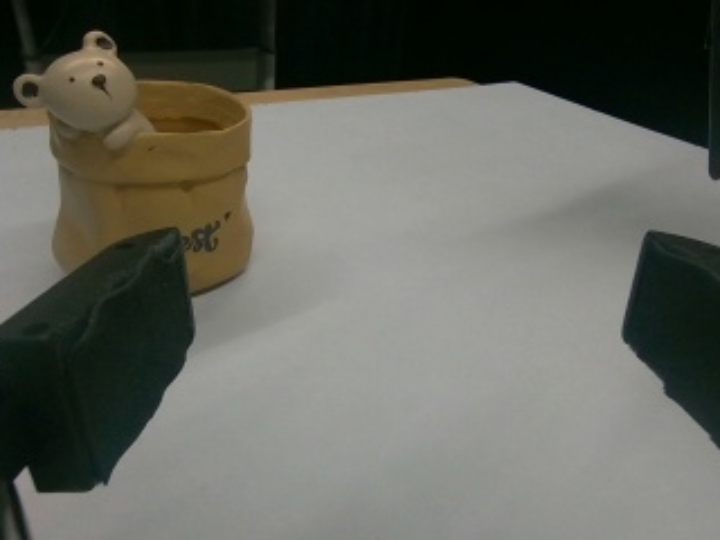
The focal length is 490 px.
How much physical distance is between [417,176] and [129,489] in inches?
11.30

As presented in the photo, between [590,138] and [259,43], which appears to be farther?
[259,43]

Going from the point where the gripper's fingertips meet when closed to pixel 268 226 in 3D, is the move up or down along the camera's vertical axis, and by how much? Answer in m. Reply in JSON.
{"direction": "up", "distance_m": 0.027}

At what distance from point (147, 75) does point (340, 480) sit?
1829 millimetres

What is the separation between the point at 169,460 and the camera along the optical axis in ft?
0.512

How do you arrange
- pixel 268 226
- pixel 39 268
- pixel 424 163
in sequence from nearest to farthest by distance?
pixel 39 268 → pixel 268 226 → pixel 424 163

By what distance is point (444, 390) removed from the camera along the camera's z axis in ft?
0.639

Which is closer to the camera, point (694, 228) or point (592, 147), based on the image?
point (694, 228)

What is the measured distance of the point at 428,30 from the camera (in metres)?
1.457

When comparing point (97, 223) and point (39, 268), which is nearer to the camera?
point (97, 223)

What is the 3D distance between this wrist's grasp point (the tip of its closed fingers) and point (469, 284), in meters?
0.155

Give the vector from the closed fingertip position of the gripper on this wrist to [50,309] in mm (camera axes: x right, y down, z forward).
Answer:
(-53, 3, -47)

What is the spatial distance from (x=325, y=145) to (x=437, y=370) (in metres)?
0.253

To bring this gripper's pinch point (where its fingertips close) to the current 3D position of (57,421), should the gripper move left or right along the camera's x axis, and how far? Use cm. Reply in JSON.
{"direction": "left", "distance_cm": 5.1}

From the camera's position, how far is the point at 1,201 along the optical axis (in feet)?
0.885

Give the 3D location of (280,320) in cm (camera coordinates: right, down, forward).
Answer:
(-3.5, 2.2, 21.8)

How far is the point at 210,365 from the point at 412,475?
0.087 metres

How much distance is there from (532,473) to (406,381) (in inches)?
2.24

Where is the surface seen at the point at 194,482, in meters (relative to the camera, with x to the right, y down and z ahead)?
(-0.051, 0.065, 0.151)

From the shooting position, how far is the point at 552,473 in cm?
16.8

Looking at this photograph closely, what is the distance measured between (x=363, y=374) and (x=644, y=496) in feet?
0.355

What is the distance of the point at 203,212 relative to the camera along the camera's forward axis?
201 millimetres

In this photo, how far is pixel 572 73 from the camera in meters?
1.097

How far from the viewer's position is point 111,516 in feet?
0.457

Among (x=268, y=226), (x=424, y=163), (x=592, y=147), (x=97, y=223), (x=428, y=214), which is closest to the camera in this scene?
(x=97, y=223)

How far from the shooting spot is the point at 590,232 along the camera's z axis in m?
0.330

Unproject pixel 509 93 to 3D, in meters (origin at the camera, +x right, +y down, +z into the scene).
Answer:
(0.201, -0.237, 0.647)
